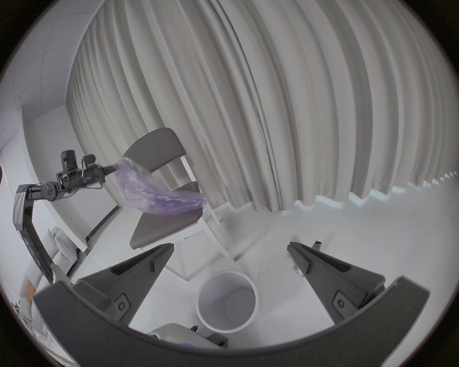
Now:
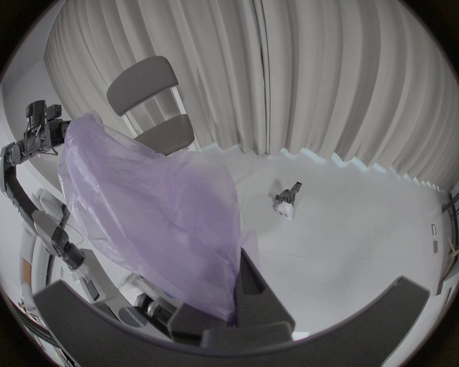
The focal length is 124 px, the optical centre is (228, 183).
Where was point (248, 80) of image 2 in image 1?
[250, 141]
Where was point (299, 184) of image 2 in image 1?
[318, 243]
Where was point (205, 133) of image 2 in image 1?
[217, 194]
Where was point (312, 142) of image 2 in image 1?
[326, 188]
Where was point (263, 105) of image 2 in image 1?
[268, 164]
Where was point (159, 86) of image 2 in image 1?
[170, 156]
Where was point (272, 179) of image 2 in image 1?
[290, 237]
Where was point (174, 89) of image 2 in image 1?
[183, 158]
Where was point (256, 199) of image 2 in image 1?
[275, 262]
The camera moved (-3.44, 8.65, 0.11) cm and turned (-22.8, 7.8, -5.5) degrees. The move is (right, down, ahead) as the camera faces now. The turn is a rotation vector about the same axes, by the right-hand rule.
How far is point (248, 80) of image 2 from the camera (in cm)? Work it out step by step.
Match in image 1: (250, 141)
Lens distortion: too large to triangulate
Depth ≈ 58.6 cm
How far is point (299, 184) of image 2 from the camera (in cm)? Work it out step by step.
Match in image 1: (318, 243)
Lens distortion: too large to triangulate
Depth ≈ 52.3 cm
